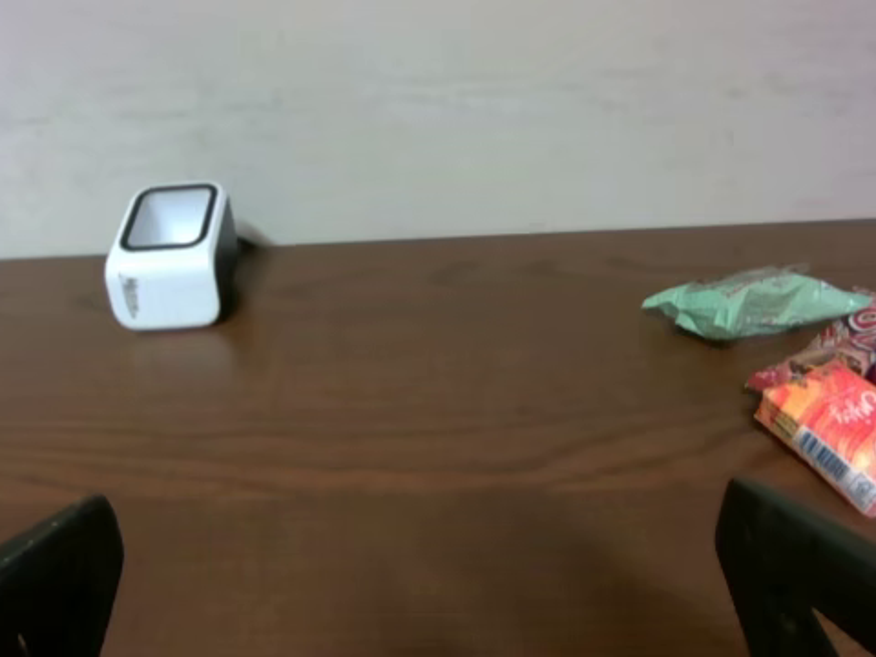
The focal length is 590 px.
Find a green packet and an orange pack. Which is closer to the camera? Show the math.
Green packet: pixel (767, 300), depth ≈ 40.4 cm
Orange pack: pixel (873, 448), depth ≈ 29.1 cm
Depths: 29.1 < 40.4
Answer: orange pack
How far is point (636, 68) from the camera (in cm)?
52.6
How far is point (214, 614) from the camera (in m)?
0.27
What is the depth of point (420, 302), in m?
0.50
